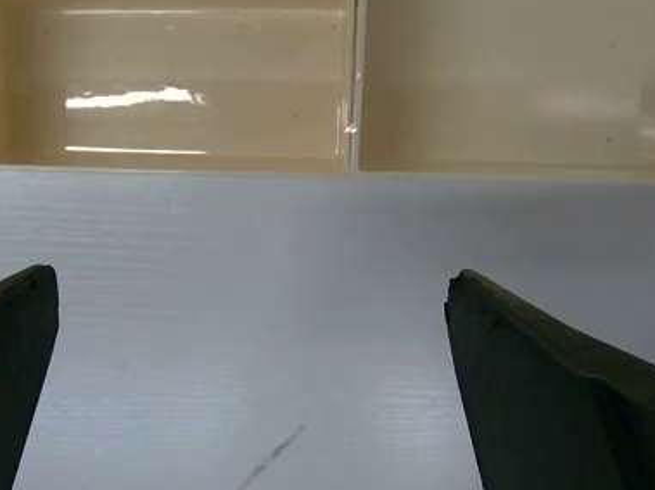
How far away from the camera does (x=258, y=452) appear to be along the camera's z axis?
13.26 inches

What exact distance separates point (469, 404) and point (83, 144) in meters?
0.235

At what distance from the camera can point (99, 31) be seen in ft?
0.975

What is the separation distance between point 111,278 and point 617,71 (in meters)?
0.249

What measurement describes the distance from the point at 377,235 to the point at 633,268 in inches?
4.59

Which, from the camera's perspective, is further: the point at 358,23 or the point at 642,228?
the point at 642,228

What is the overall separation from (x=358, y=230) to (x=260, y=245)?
46 millimetres

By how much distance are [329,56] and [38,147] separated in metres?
0.142

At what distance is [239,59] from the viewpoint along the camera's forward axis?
11.77 inches

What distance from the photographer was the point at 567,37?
0.978ft

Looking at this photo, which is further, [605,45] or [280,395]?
[280,395]

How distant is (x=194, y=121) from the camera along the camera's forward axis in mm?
304

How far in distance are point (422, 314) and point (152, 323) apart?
128mm

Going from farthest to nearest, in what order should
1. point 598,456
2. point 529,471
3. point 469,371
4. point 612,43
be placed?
point 612,43, point 469,371, point 529,471, point 598,456

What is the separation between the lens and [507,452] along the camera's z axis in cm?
11.5

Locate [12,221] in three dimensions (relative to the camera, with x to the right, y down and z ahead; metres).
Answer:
(-0.152, -0.011, 0.316)

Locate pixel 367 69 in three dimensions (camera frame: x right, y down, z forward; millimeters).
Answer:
(18, -78, 300)

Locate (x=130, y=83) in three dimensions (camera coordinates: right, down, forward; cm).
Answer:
(-9.1, -7.4, 30.1)

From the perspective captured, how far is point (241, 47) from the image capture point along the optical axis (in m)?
0.298

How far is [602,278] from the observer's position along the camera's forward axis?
12.60 inches

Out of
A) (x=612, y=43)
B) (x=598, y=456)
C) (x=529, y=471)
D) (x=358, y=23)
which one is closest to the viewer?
(x=598, y=456)

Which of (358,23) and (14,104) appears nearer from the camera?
(358,23)

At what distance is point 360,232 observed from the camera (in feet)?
1.038
